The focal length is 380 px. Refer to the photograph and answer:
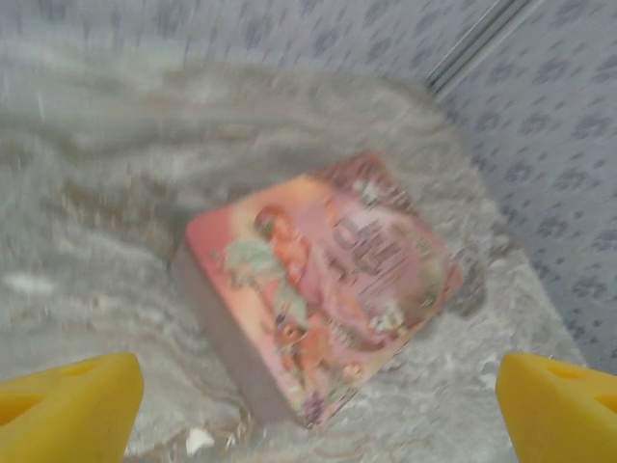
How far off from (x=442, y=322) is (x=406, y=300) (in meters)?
0.16

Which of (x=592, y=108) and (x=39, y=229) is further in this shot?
(x=592, y=108)

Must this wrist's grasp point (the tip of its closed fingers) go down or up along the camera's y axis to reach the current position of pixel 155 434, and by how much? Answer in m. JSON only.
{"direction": "down", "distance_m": 0.120}

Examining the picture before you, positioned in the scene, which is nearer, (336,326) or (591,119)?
(336,326)

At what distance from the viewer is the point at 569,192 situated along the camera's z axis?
638 mm

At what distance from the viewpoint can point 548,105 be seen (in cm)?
64.2

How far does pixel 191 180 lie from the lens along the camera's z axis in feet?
1.31

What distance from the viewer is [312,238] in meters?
0.33

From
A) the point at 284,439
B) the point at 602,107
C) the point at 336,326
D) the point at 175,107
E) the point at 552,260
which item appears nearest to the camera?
the point at 336,326

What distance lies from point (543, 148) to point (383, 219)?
1.481 ft

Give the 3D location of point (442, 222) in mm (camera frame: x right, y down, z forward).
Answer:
(197, -15, 572)

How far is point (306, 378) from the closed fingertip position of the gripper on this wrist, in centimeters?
19.4

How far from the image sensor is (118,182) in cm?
36.0

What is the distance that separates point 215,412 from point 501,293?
0.45 metres

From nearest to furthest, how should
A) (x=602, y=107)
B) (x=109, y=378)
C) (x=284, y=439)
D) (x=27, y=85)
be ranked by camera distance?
1. (x=109, y=378)
2. (x=284, y=439)
3. (x=27, y=85)
4. (x=602, y=107)

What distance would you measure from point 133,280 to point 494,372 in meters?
0.44

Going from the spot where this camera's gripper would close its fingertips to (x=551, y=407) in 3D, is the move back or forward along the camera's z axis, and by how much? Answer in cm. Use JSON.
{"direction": "back", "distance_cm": 2.0}

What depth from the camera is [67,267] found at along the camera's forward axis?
30.8 cm

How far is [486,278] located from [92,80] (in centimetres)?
56.8

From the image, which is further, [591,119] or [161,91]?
[591,119]

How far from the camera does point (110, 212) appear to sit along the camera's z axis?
0.34 meters

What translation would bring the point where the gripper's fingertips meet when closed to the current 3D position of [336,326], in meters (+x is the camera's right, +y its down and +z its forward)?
(0.018, 0.041, 0.213)

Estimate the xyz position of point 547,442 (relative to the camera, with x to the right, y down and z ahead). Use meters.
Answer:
(0.047, 0.042, 0.075)

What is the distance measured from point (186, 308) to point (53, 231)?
127 mm

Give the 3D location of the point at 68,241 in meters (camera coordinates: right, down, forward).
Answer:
(-0.207, 0.008, 0.317)

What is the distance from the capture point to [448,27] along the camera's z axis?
66.1cm

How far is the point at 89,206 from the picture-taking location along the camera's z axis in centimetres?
33.8
